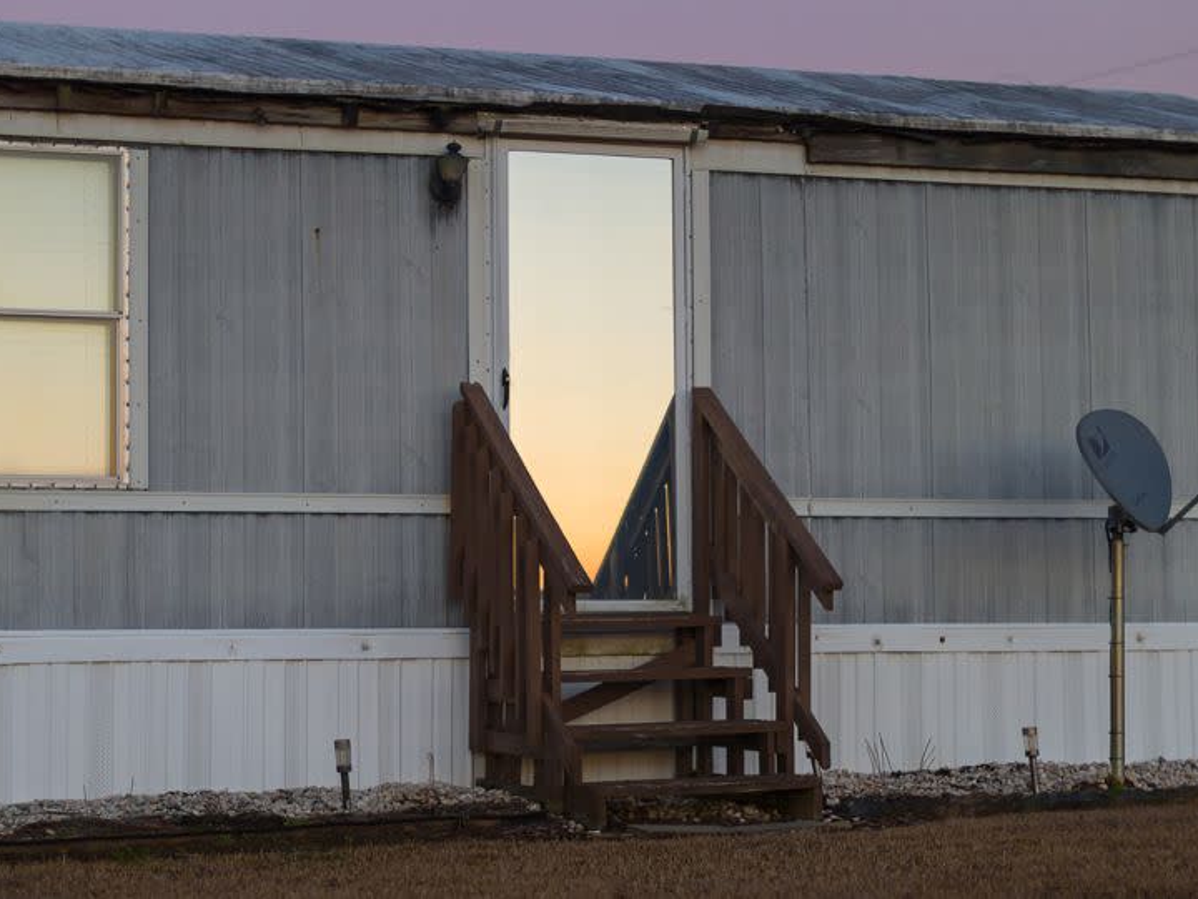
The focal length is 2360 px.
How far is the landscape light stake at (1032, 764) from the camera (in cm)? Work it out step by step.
Endpoints: (1029, 725), (1035, 794)
Real size ≈ 30.3 cm
Size in the image = √((1035 − 1029)² + (794 − 725)²) = 69 px
Depth = focal length × real size ÷ size in the image = 2360 × 30.3 ÷ 69 = 1036.3 cm
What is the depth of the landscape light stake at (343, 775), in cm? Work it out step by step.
Endpoints: (342, 738), (346, 812)
Real size ≈ 29.9 cm
Size in the image = √((346 − 342)² + (812 − 738)²) = 74 px
Depth = focal length × real size ÷ size in the image = 2360 × 29.9 ÷ 74 = 953.6 cm
